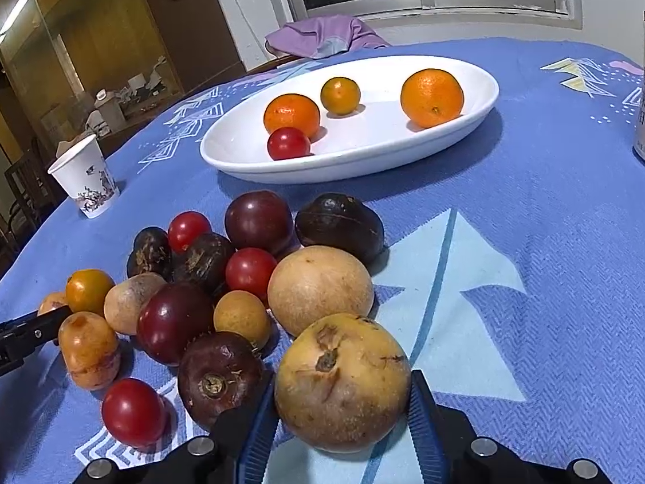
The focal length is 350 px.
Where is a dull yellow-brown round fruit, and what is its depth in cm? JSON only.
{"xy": [343, 374], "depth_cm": 10.3}
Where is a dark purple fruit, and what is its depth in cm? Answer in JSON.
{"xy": [219, 374], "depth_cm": 12.5}
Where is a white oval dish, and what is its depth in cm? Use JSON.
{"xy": [369, 128], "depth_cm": 27.0}
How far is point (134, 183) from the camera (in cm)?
36.0
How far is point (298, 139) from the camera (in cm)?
23.0
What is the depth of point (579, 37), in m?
0.813
